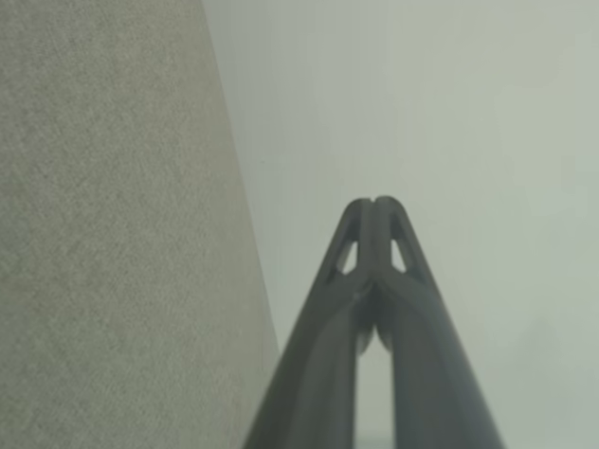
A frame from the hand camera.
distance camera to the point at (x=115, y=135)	0.244 metres
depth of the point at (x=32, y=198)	0.198 metres
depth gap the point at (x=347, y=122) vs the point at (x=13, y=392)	0.444 metres
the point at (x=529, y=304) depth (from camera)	0.809 metres
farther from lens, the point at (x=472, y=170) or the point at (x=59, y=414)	The point at (x=472, y=170)
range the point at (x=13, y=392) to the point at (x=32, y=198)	0.073 metres
